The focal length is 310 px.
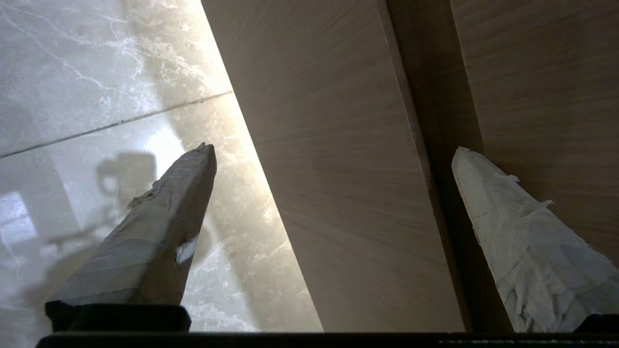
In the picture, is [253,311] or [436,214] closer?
[436,214]

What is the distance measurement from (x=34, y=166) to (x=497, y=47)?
59.4 cm

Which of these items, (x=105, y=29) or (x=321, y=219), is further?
(x=105, y=29)

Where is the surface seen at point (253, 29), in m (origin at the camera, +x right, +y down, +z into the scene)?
(-0.044, -0.113, 0.241)

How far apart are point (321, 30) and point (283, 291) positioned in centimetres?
57.1

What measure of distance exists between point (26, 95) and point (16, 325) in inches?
13.30

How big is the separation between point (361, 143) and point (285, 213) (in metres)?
0.21

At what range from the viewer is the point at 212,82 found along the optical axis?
56.7cm

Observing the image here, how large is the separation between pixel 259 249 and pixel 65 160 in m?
0.35

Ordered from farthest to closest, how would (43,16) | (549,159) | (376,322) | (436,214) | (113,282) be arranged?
1. (43,16)
2. (376,322)
3. (436,214)
4. (549,159)
5. (113,282)

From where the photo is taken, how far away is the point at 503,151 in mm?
107

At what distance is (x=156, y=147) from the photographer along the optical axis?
0.53m

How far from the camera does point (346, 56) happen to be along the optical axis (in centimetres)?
14.5

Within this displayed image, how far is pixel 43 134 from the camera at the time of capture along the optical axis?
465 mm

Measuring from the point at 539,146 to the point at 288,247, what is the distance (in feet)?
1.86

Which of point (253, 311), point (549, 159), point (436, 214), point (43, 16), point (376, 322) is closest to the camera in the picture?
point (549, 159)

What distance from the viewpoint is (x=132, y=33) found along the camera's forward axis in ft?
1.68

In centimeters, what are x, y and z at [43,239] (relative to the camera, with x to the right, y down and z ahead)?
(-40.3, 9.8, 46.6)

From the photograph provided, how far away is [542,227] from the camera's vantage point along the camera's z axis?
74mm

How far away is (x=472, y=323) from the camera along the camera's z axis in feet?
0.48

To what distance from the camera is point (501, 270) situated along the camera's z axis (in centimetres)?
8.3

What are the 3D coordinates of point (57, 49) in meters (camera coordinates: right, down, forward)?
(-0.385, -0.191, 0.471)

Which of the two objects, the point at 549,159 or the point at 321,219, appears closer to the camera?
the point at 549,159
